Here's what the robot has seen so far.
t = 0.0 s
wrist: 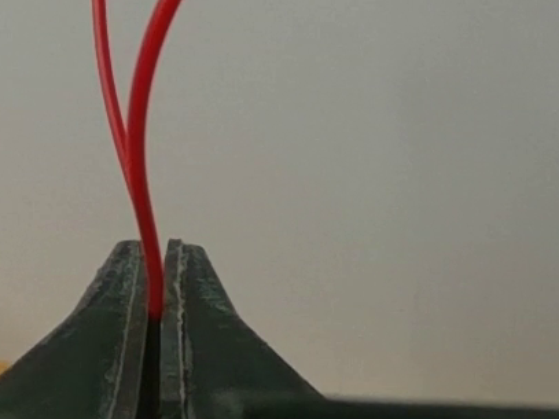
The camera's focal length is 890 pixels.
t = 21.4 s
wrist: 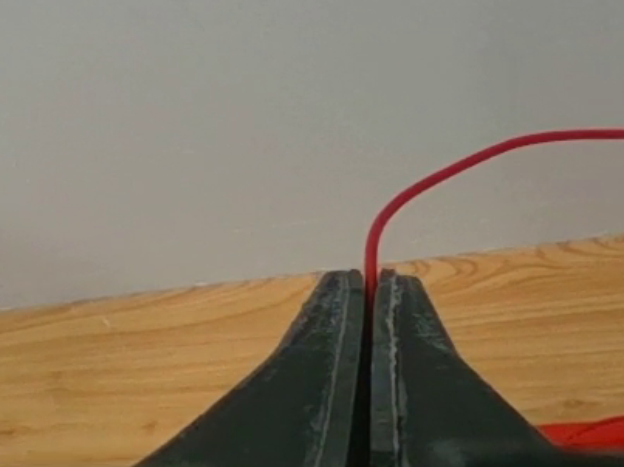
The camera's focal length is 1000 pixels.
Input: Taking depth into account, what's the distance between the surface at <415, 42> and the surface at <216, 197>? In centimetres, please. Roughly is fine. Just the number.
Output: 17
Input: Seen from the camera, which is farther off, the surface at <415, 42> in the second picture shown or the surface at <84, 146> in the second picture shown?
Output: surface at <84, 146> in the second picture shown
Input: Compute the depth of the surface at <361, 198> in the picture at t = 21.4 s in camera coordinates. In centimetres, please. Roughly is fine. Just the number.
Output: 56
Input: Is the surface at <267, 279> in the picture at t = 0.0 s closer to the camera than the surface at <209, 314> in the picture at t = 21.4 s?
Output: Yes
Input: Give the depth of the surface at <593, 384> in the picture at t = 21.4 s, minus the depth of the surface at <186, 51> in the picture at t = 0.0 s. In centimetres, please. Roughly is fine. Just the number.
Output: 10
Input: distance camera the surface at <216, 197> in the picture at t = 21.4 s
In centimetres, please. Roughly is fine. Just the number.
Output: 57
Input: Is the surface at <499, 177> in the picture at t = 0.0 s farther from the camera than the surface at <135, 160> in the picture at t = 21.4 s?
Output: No
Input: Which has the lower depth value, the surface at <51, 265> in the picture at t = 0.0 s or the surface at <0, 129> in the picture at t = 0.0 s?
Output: surface at <0, 129> in the picture at t = 0.0 s
